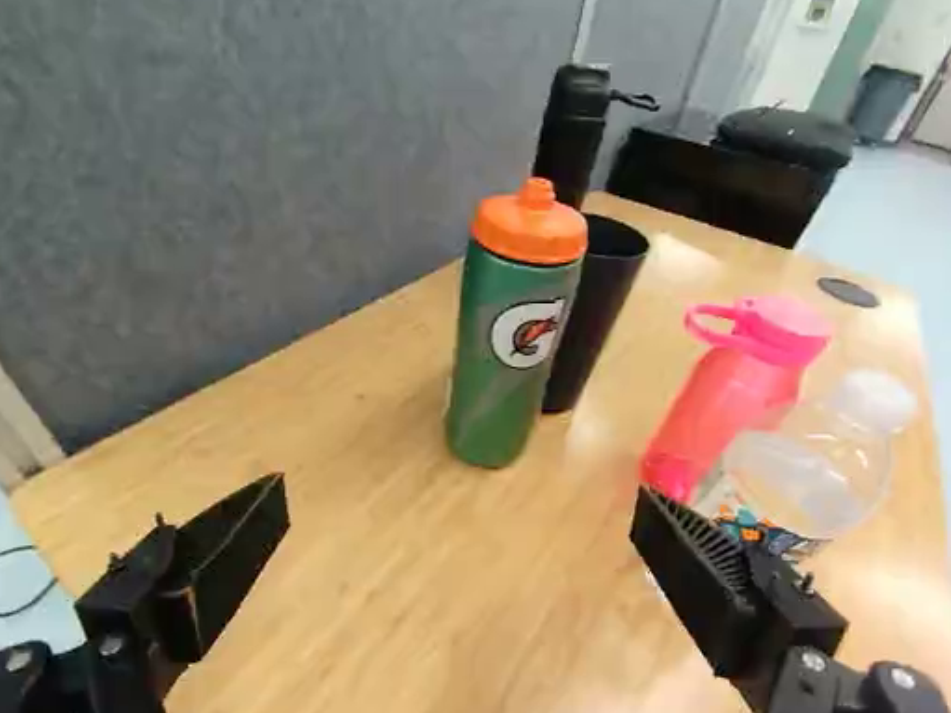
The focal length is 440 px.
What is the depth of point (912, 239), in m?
3.001
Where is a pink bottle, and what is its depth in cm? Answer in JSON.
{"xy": [734, 390], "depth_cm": 29.7}
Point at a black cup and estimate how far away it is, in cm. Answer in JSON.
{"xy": [596, 304], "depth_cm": 35.1}
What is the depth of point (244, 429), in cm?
38.6
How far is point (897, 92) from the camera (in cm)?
473.8
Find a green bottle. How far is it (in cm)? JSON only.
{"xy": [499, 345], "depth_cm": 29.3}
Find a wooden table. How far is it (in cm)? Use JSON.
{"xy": [348, 581], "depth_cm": 29.7}
